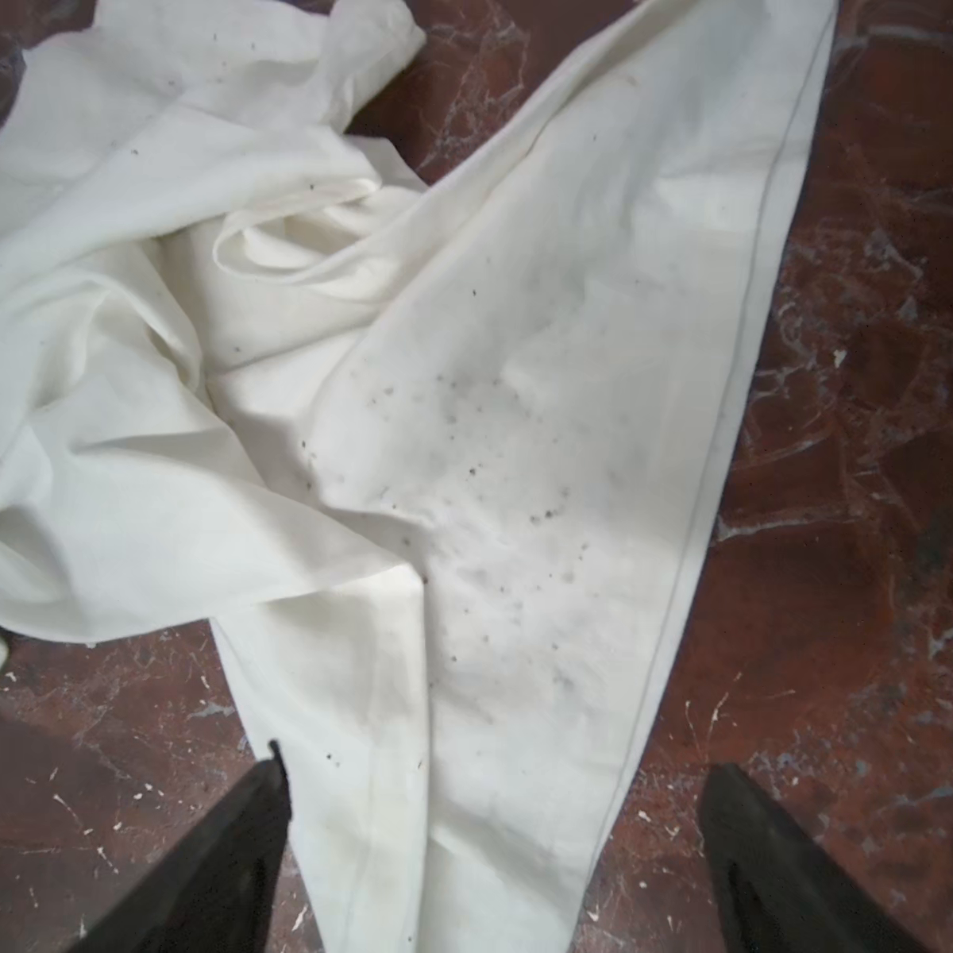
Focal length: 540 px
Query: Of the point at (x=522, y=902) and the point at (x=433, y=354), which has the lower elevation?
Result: point at (x=522, y=902)
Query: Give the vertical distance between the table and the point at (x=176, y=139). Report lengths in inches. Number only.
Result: 2.1
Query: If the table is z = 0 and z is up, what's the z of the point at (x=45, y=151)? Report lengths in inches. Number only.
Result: 0.9
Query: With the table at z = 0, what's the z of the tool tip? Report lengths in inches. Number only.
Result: 4.5
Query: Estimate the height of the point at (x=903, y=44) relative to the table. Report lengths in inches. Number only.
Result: 0.0
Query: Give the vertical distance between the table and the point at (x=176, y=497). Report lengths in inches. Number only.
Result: 1.5
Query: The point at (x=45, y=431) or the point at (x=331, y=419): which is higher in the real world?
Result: point at (x=45, y=431)
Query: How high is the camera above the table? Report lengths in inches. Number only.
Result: 8.4
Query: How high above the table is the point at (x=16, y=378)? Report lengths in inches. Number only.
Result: 1.2
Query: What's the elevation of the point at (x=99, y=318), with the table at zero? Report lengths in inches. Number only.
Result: 1.4
